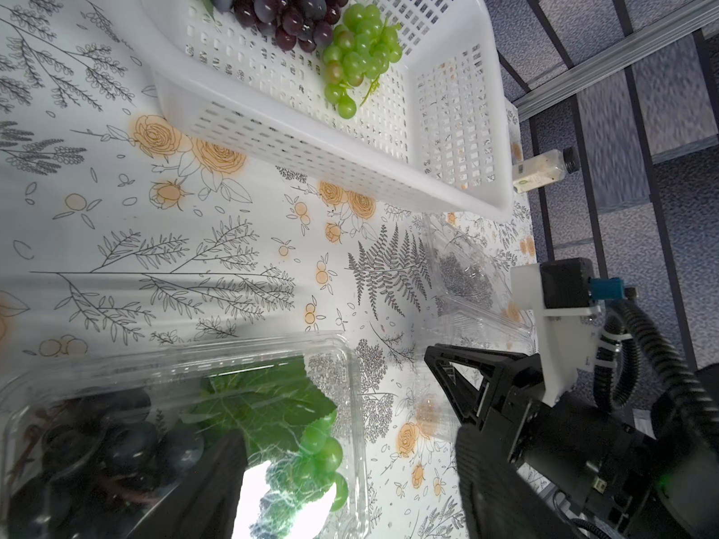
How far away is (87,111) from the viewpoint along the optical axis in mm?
176

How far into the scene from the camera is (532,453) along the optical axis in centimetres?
20.8

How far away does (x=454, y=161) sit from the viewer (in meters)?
0.360

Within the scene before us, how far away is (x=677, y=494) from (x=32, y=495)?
0.847ft

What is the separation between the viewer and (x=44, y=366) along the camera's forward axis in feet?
0.491

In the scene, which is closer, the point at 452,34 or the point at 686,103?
the point at 452,34

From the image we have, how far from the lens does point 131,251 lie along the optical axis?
18.2 centimetres

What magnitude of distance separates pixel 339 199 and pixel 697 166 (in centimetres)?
64.3

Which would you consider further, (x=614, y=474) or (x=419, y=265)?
(x=419, y=265)

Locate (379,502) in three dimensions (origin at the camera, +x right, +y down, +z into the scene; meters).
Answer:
(0.018, 0.201, 0.282)

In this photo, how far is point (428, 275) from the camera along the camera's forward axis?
38.6 centimetres

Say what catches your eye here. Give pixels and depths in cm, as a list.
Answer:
- green leaf [266,402]: 17.0 cm

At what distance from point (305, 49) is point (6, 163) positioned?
24.0 centimetres

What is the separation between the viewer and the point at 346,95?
0.961ft

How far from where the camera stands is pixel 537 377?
9.08 inches

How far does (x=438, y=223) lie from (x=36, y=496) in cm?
40.9

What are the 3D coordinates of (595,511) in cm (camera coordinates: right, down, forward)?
(13.3, 12.8, 17.8)

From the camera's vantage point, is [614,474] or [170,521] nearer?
[170,521]
